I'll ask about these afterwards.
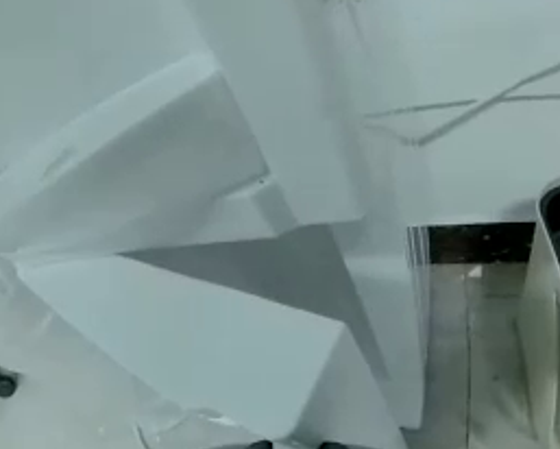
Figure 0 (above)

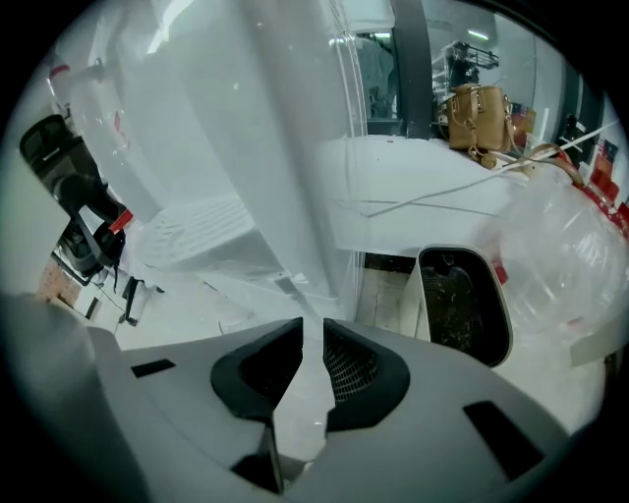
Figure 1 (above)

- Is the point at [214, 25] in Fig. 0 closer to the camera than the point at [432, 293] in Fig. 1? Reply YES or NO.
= YES.
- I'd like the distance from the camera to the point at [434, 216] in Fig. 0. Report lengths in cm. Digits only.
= 45.5
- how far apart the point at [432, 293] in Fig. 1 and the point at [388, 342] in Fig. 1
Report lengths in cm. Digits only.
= 32.7
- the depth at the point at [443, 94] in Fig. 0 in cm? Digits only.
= 33.8
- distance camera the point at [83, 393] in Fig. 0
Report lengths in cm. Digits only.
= 64.4
